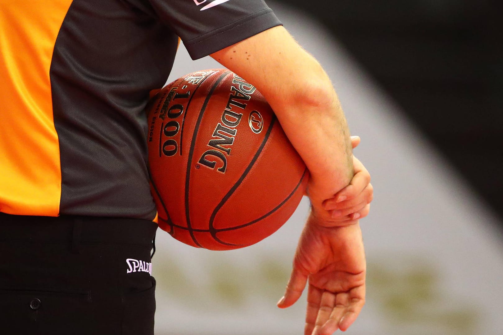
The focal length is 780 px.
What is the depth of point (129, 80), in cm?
95.7
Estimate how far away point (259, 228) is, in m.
1.071
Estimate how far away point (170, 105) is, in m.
1.051
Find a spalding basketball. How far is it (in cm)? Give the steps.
Location: (219, 163)
Edges: (186, 75), (251, 244)
Size in pixels = √((251 − 186)² + (244 − 75)²) = 181 px
True size ≈ 24.0 cm
Depth = focal length × true size / size in pixels = 780 × 24.0 / 181 = 103.4 cm
